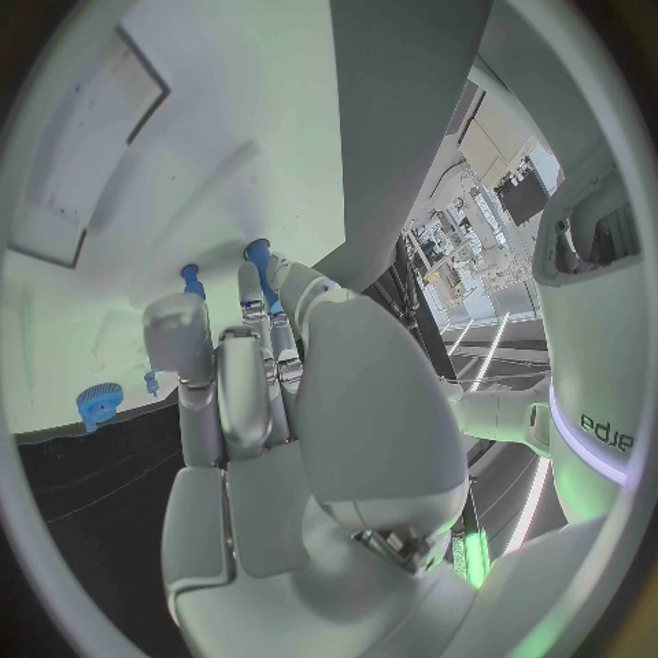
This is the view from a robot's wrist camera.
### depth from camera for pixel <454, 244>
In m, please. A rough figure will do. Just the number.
2.61

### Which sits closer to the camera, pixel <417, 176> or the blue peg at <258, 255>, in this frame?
blue peg at <258, 255>

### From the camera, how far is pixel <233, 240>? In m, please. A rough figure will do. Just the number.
0.11

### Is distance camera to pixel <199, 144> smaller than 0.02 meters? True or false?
False

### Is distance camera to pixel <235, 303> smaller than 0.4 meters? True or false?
True

